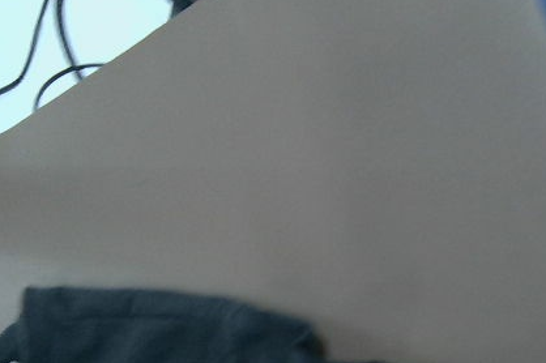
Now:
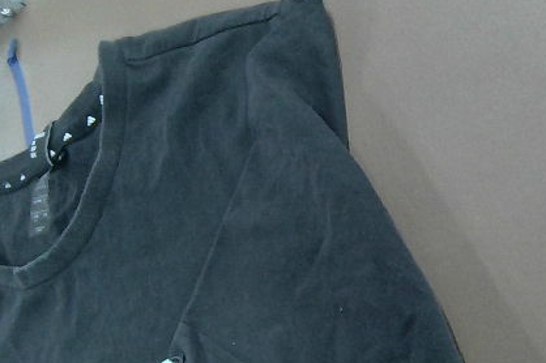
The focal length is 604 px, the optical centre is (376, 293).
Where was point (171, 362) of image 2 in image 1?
out of view
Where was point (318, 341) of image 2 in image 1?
out of view
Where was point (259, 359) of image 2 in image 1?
out of view
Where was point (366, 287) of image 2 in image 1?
out of view
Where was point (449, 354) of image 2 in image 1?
out of view
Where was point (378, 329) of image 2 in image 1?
out of view
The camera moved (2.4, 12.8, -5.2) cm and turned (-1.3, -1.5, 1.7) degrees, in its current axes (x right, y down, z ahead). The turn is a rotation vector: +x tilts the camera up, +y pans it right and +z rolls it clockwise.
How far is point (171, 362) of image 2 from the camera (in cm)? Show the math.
In image 1: out of view, so can't triangulate
Estimated depth ≈ 34.9 cm
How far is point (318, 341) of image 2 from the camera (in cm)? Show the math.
In image 1: out of view, so can't triangulate
Estimated depth ≈ 29.4 cm
